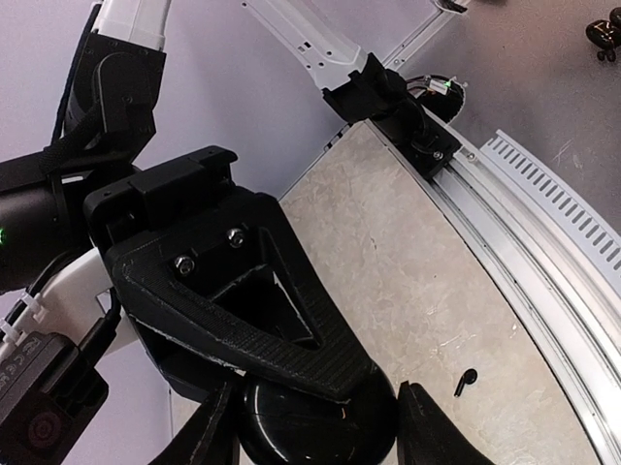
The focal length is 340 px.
**nearer the camera? the spot at x=214, y=249 or the charging case near x=310, y=431**
charging case near x=310, y=431

**What is the Euclidean distance between the spot at x=49, y=390 and the charging case near x=310, y=431? [inches] Digits only.**
3.3

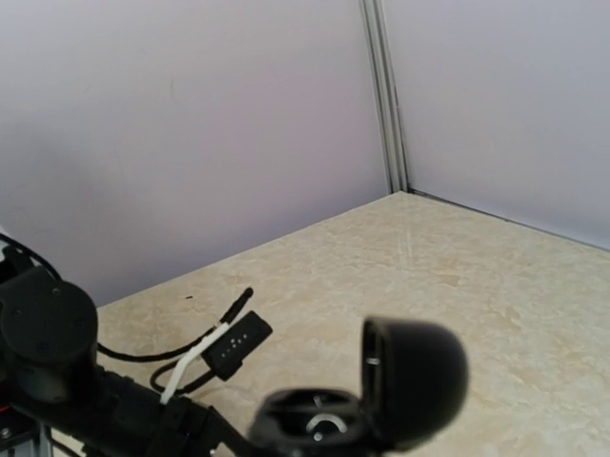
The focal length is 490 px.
**nearer the camera? the spot at x=447, y=242 or the spot at x=75, y=315**
spot at x=75, y=315

**What is the Euclidean distance between the spot at x=114, y=206 and the spot at x=447, y=242? [inches] Digits only.**
20.9

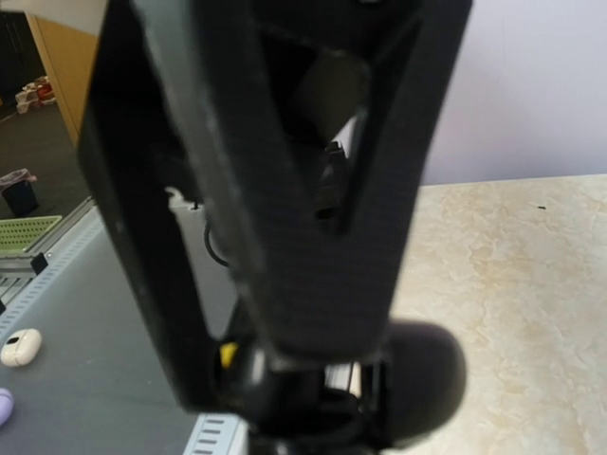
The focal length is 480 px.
**nearer the camera? the spot at x=142, y=52 or the spot at x=359, y=335**
spot at x=359, y=335

**What is the Euclidean distance between the spot at x=142, y=52 and the spot at x=46, y=27? [inches] Digits only.**
58.8

